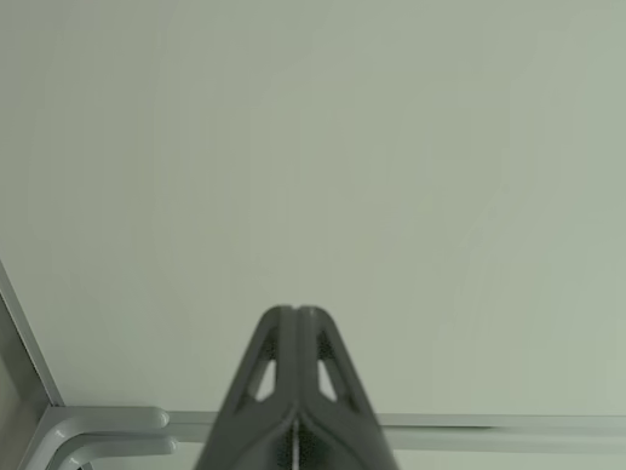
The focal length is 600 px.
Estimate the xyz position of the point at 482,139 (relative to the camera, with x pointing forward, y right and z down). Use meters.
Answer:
(0.603, 0.167, -0.093)

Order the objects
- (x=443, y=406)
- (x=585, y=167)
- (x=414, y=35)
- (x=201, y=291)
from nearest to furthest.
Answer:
(x=414, y=35), (x=585, y=167), (x=201, y=291), (x=443, y=406)

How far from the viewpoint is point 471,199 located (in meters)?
0.64

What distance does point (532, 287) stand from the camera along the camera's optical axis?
700 millimetres

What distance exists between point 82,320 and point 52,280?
0.225 ft

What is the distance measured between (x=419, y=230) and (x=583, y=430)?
431 millimetres

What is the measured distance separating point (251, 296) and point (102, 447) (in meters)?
0.39

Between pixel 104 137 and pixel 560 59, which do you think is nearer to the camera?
pixel 560 59

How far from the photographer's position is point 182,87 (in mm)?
584

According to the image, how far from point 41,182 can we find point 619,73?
0.59 meters

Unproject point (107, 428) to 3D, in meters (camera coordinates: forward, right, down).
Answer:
(0.847, -0.306, 0.288)

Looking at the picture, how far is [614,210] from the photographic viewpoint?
63.9 centimetres

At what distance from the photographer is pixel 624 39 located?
544 millimetres

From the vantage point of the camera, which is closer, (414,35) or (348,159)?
(414,35)

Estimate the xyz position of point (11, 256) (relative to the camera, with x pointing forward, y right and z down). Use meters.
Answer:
(0.703, -0.367, 0.025)

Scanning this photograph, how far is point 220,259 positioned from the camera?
27.36 inches

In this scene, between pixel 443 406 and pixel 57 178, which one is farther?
pixel 443 406

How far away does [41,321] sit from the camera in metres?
0.76

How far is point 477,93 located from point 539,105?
60 millimetres

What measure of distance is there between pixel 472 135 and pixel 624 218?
0.637ft

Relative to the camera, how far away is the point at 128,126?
607 millimetres

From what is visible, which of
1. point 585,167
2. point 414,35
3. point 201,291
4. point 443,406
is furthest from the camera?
point 443,406

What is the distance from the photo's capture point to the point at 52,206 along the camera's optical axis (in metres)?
0.66
